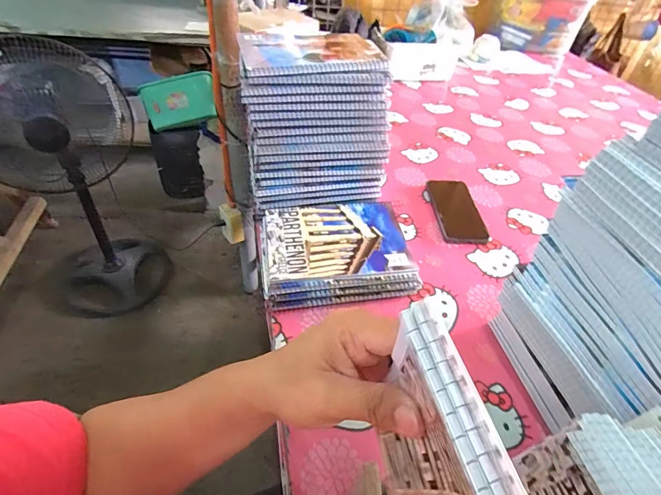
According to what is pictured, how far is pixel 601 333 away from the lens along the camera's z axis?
1.091 ft

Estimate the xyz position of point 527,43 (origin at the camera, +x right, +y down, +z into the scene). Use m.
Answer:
(0.727, -0.750, 1.414)

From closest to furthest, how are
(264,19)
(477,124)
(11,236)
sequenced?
1. (477,124)
2. (264,19)
3. (11,236)

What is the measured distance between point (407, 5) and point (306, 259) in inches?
57.33

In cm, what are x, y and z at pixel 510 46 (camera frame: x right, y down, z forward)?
(67.0, -74.7, 143.0)

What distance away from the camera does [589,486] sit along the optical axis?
25.4 cm

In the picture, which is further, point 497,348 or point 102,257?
point 102,257

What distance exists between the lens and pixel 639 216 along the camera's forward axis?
0.275 m

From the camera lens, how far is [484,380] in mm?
454

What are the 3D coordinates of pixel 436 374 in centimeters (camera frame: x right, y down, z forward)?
(3.1, 3.7, 11.2)

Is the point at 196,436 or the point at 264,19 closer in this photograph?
the point at 196,436

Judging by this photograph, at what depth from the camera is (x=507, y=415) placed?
0.425 meters

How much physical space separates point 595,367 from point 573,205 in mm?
141

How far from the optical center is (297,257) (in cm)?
52.2

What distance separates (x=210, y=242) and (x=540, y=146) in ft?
4.396

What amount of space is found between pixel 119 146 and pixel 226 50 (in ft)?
4.410

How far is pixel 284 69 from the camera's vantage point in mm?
507

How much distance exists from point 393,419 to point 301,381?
1.99 inches

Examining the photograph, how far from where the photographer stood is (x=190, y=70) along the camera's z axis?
1666mm

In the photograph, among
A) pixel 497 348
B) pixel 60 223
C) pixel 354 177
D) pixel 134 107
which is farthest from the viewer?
pixel 134 107

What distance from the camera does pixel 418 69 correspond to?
3.644 ft

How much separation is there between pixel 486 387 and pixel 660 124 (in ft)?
1.022
